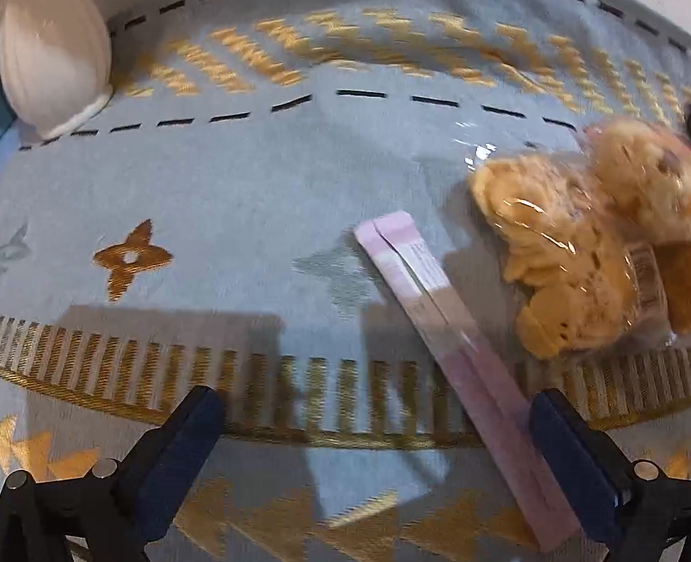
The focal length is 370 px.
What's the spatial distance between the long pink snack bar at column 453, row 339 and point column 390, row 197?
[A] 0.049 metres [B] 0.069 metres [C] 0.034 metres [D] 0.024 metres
B
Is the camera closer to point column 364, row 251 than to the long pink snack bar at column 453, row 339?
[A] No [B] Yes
A
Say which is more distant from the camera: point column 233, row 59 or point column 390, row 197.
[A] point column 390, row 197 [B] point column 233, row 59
B
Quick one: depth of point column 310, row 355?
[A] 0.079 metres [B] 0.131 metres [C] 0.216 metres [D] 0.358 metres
B
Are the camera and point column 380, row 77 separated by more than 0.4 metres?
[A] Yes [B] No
B
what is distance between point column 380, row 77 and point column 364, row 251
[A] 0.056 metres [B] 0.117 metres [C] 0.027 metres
B
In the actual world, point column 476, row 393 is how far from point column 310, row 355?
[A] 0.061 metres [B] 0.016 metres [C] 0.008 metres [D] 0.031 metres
A
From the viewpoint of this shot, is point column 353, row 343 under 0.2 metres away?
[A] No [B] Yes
B
